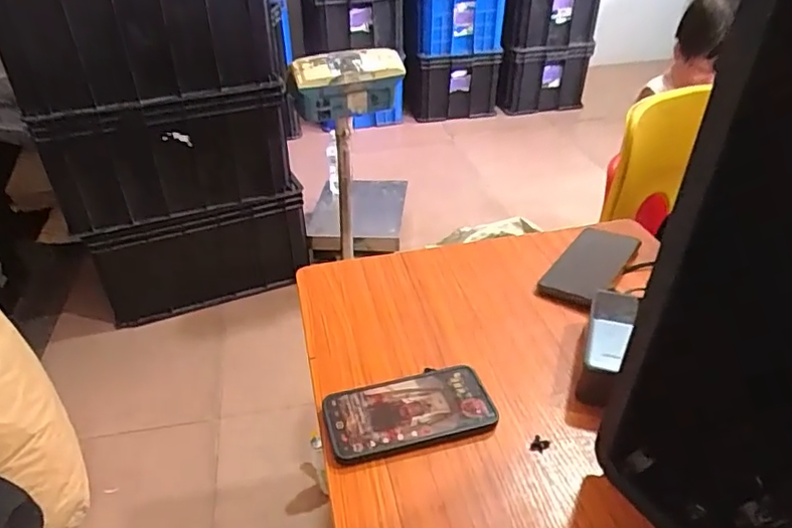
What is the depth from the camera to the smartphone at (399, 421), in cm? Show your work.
Edge pixels: (324, 432), (487, 392)
Real size across the line of sight ~ 16.4 cm
Size in the image = sqrt((487 - 324)**2 + (432 - 392)**2) = 168 px
Focal length ~ 560 px
Distance from the camera = focal length * real size / size in the image = 560 * 16.4 / 168 = 54.7 cm
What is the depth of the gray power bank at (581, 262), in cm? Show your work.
Edge pixels: (536, 291), (640, 242)
Real size across the line of sight ~ 14.9 cm
Size in the image = sqrt((640 - 536)**2 + (291 - 242)**2) = 115 px
Distance from the camera = focal length * real size / size in the image = 560 * 14.9 / 115 = 72.6 cm
